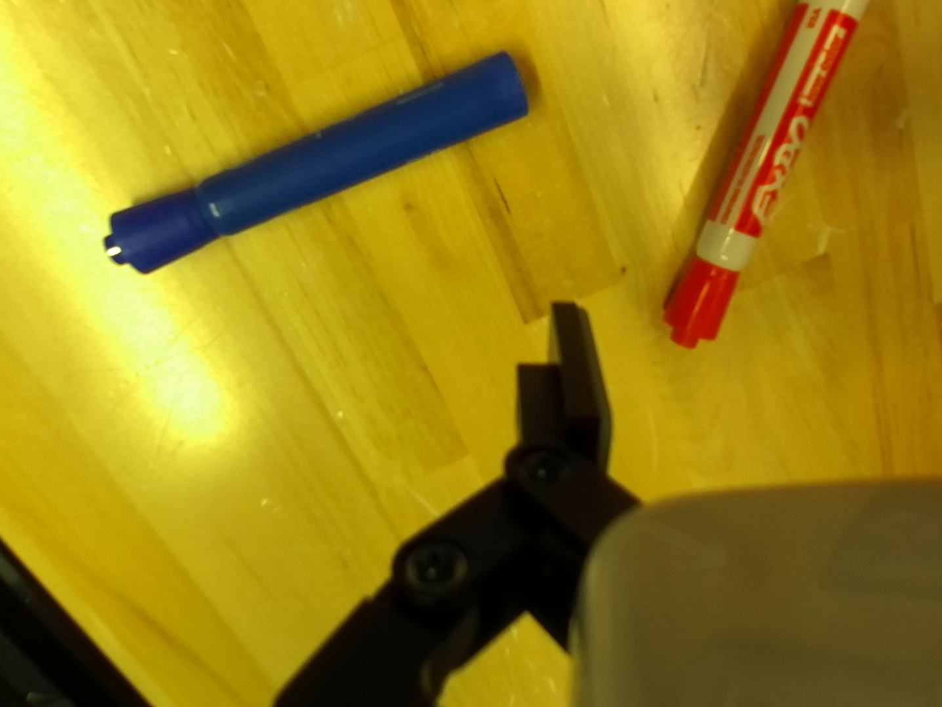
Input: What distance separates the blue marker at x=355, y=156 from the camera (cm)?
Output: ~18.4 cm
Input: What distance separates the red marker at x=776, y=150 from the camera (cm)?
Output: ~20.4 cm
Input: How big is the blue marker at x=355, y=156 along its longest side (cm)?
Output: ~11.9 cm
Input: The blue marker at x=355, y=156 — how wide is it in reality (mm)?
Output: ~16 mm
